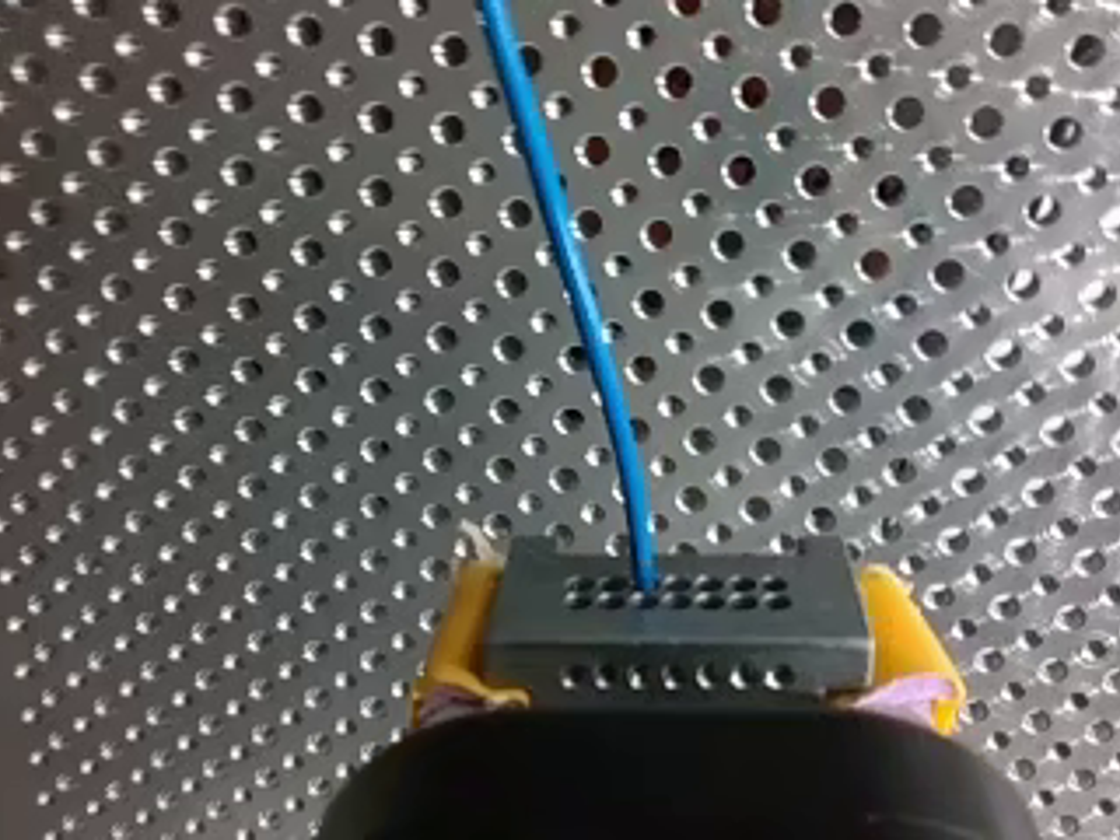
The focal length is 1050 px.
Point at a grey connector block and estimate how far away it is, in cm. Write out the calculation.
Pixel: (747, 635)
Edges: (491, 623), (866, 623)
Apparent span = 866 − 491 = 375 px
True span ≈ 4.0 cm
Distance from the camera = focal length × true span ÷ apparent span = 1050 × 4.0 ÷ 375 = 11.2 cm
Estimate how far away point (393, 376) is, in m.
0.321
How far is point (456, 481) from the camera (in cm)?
33.3
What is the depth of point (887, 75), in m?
0.270
